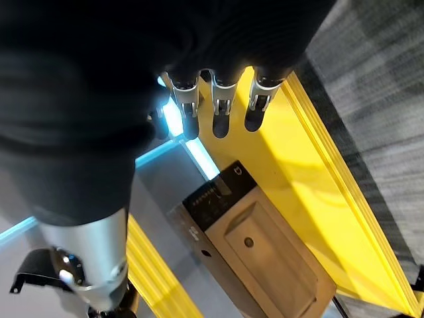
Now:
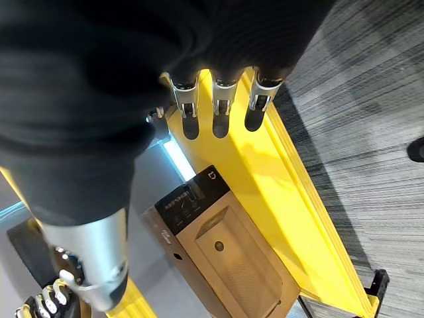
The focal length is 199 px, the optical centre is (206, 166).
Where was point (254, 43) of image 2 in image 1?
on the gripper
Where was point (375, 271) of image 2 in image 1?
[420, 266]
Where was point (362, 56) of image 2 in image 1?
[403, 34]
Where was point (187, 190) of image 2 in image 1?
[214, 186]
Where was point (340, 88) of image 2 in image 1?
[378, 70]
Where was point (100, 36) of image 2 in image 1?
on the gripper
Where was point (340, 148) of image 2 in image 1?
[380, 134]
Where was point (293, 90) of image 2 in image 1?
[324, 76]
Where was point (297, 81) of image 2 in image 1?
[329, 66]
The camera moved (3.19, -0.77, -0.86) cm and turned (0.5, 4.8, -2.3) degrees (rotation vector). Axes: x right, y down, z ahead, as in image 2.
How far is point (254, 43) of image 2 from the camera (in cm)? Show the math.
In image 1: it moves with the camera, so can't triangulate
Estimated depth ≈ 6.4 cm
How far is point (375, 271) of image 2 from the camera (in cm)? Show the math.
In image 1: (420, 266)
Lens distortion: too large to triangulate
Estimated depth ≈ 67.3 cm
